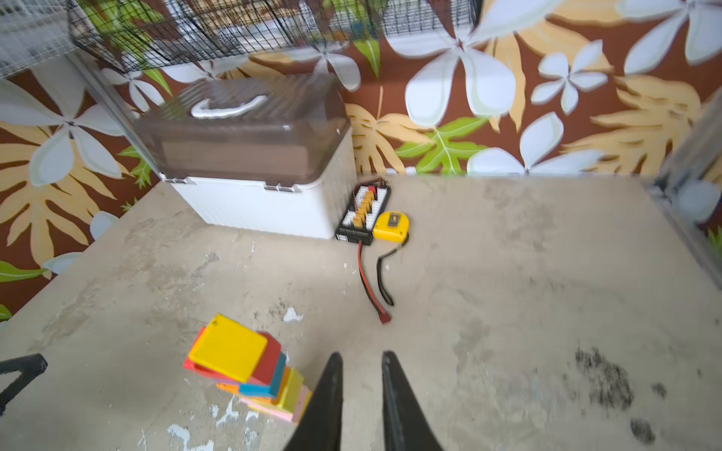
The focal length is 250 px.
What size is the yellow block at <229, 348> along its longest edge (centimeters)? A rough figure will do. approximately 4 centimeters
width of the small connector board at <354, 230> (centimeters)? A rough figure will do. approximately 6 centimeters
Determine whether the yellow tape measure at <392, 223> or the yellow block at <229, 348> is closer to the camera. the yellow block
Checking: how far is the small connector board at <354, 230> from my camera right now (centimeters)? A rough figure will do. approximately 45 centimeters
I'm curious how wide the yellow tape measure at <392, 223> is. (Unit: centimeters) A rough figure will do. approximately 6 centimeters
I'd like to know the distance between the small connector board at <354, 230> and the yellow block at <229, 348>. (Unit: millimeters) approximately 297 millimeters
